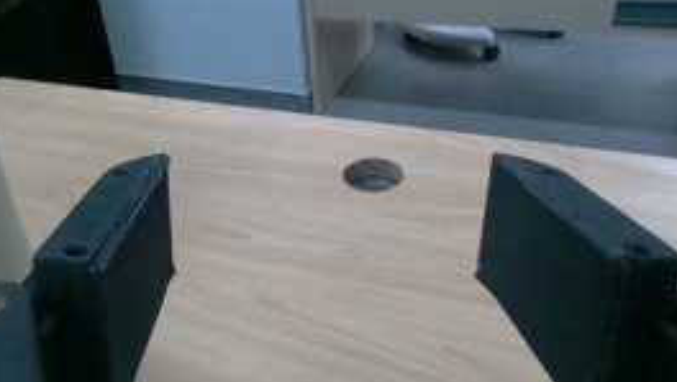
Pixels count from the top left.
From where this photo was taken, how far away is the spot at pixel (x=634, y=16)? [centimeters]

132.6 centimeters

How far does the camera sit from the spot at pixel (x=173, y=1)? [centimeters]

170.7 centimeters

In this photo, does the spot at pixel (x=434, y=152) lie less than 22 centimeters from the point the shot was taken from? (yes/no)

no

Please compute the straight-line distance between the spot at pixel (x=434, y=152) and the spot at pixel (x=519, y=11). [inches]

42.4 inches

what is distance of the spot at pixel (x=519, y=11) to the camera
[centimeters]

141.0 centimeters

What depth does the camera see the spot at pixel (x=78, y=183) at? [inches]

18.6 inches

